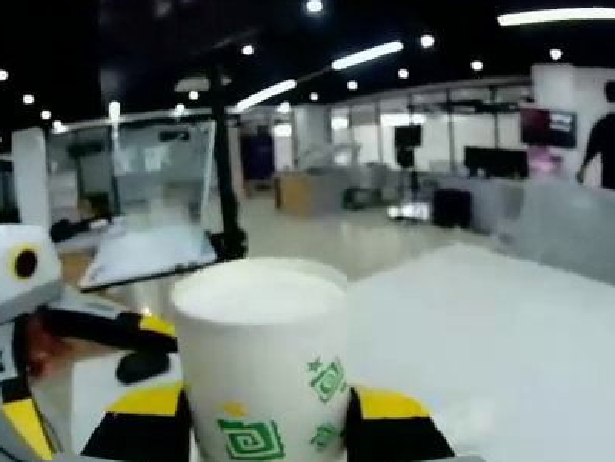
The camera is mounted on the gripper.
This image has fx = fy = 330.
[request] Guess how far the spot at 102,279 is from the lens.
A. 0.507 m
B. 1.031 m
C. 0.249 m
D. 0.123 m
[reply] A
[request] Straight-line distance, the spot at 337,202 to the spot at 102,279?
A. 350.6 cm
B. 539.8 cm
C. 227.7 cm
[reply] B
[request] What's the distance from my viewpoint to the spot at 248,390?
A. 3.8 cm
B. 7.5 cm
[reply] B
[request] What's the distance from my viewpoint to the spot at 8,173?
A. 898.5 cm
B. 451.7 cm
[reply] B
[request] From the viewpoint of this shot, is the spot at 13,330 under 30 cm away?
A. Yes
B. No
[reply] A
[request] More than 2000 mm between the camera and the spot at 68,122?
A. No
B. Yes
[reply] B
